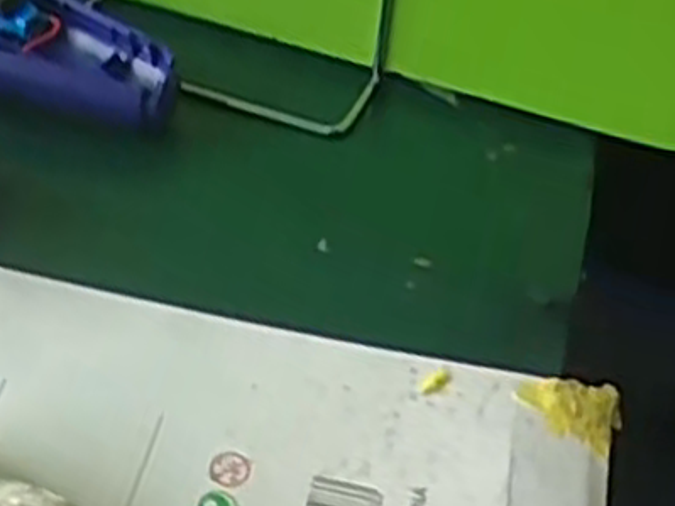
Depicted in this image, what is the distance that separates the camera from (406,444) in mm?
381

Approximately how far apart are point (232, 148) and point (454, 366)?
159 millimetres

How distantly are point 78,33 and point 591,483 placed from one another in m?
0.296

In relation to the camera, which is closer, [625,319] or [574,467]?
[574,467]

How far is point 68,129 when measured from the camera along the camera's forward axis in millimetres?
474

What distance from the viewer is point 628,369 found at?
3.178 feet

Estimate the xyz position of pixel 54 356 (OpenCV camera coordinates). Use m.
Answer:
(-0.098, 0.036, 0.394)

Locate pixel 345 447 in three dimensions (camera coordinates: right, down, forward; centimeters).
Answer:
(0.3, 6.3, 37.8)

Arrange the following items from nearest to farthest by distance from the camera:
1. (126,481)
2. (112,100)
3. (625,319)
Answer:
(126,481)
(112,100)
(625,319)

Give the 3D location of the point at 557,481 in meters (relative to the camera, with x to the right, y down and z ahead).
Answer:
(0.070, 0.073, 0.377)

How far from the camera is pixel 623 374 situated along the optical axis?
97.4 cm

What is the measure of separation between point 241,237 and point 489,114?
120mm

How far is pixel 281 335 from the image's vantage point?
40.8cm

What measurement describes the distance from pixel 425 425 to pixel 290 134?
0.523ft

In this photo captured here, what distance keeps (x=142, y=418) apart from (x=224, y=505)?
0.139 feet

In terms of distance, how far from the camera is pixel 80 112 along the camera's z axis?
18.56 inches

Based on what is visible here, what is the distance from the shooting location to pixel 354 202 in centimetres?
49.0

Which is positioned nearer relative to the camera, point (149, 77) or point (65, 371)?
point (65, 371)

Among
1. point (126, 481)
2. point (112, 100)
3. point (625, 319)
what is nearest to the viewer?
point (126, 481)

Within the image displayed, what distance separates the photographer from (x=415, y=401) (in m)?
0.394

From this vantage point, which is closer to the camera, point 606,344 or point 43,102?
point 43,102

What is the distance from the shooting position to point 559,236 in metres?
0.472
